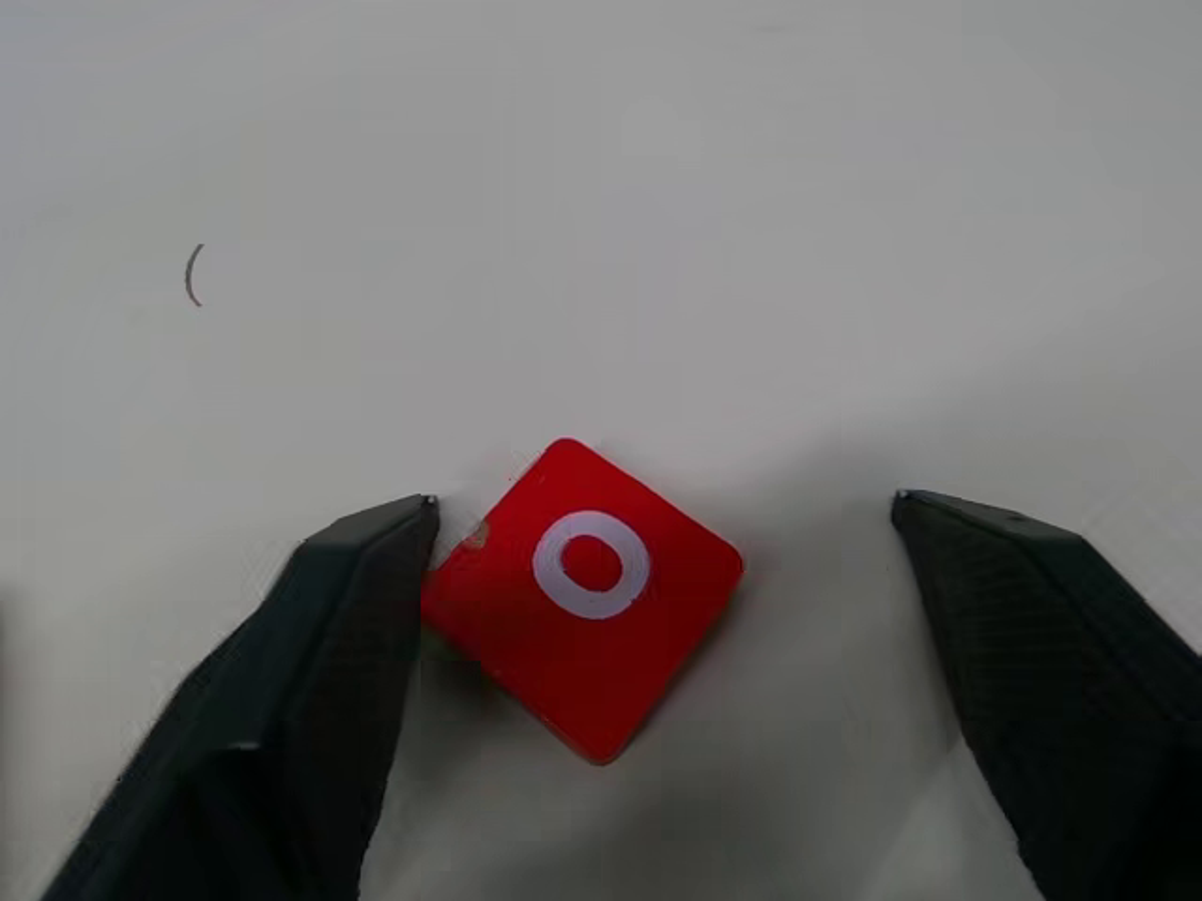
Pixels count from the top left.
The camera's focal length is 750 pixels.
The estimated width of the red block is 0.03 meters.
